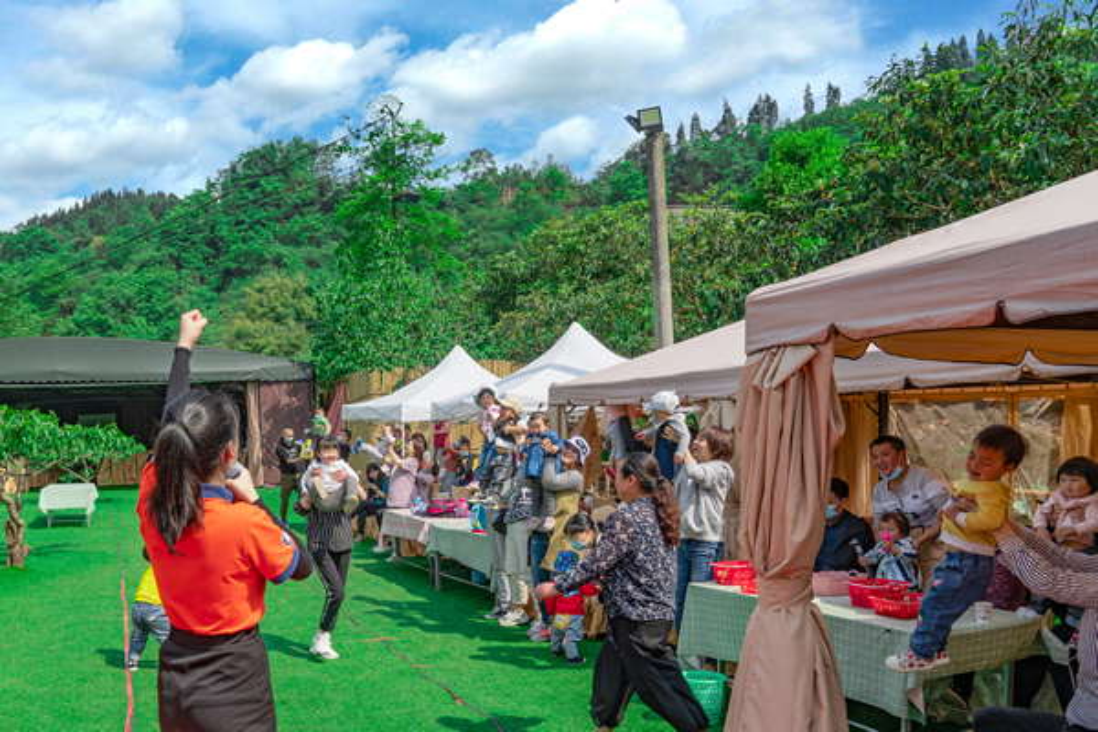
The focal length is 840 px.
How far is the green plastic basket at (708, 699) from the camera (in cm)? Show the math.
Opposite edges: (686, 670), (716, 724)
Physical size ~ 36.1 cm
Size in the image = sqrt((716 - 686)**2 + (724 - 670)**2) = 62 px
Distance from the camera = focal length * physical size / size in the image = 840 * 36.1 / 62 = 489.1 cm
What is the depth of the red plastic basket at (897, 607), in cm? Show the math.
Opposite edges: (869, 598), (922, 598)
Physical size ~ 28.7 cm
Size in the image = 922 - 869 = 53 px
Distance from the camera = focal length * physical size / size in the image = 840 * 28.7 / 53 = 454.9 cm
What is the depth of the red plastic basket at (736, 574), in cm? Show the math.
Opposite edges: (713, 574), (755, 571)
Physical size ~ 27.4 cm
Size in the image = sqrt((755 - 713)**2 + (574 - 571)**2) = 42 px
Distance from the camera = focal length * physical size / size in the image = 840 * 27.4 / 42 = 548.0 cm
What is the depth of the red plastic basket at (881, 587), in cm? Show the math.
Opposite edges: (848, 589), (908, 589)
Physical size ~ 34.9 cm
Size in the image = 908 - 848 = 60 px
Distance from the camera = focal length * physical size / size in the image = 840 * 34.9 / 60 = 488.6 cm
